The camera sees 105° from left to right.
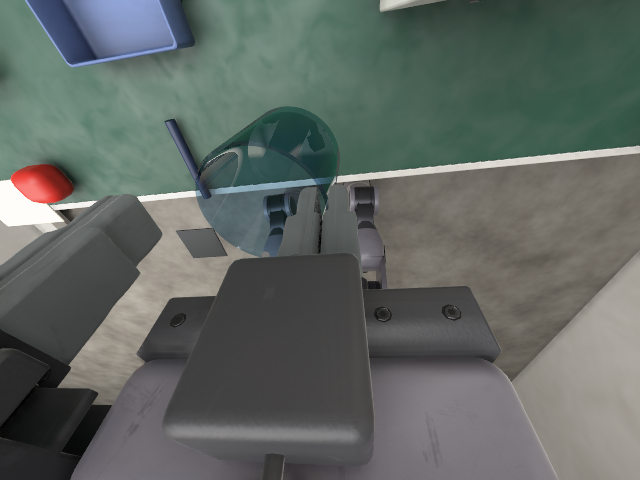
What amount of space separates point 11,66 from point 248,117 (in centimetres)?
29.4

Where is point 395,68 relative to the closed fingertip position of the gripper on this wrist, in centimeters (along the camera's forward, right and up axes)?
(13.1, 8.5, 17.8)

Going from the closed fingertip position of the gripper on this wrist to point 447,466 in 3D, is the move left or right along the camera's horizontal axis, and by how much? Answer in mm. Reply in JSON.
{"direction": "right", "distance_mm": 18}

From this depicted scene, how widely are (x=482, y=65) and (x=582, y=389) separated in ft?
9.539

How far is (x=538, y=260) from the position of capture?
1614mm

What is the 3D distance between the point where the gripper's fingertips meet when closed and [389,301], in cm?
9.7

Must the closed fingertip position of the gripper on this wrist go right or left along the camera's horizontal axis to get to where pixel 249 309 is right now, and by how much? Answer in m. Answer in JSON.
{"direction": "left", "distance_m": 0.017}

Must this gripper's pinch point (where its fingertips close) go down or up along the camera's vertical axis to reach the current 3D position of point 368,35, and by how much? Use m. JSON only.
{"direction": "up", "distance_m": 0.202}

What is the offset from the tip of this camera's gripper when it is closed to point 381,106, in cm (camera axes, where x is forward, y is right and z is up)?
(15.7, 7.5, 14.8)

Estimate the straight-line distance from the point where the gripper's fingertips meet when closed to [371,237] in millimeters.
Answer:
651

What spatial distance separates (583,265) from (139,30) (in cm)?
239.6

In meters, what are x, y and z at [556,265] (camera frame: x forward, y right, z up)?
(1.634, 1.573, -0.170)

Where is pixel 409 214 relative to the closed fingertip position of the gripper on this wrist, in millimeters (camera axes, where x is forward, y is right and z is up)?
(1275, 518, 126)

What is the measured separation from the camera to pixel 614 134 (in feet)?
1.053

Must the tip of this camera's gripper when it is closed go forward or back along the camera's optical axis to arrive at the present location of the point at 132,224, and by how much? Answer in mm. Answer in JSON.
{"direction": "back", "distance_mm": 36}

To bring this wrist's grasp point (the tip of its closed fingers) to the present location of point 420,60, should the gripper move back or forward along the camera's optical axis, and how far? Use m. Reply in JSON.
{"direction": "forward", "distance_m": 0.125}

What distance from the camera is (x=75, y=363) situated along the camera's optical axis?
3.253 meters

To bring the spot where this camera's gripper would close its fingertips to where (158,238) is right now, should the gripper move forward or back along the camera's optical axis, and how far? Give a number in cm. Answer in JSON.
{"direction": "back", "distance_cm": 1.9}

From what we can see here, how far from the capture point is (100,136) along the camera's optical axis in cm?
35.9

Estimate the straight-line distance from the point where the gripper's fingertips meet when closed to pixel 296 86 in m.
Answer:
0.226
